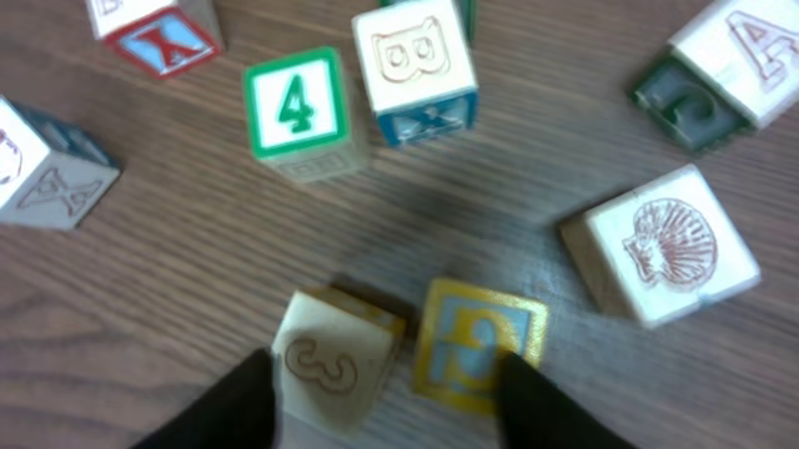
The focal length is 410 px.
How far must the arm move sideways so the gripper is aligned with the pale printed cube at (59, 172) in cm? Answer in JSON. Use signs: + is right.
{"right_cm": -11.4}
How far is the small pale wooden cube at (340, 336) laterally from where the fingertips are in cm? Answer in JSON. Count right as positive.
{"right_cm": -1.4}
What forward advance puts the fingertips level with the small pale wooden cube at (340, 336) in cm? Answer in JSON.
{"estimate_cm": 1.2}
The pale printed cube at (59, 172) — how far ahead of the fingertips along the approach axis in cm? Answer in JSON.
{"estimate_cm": 5.8}
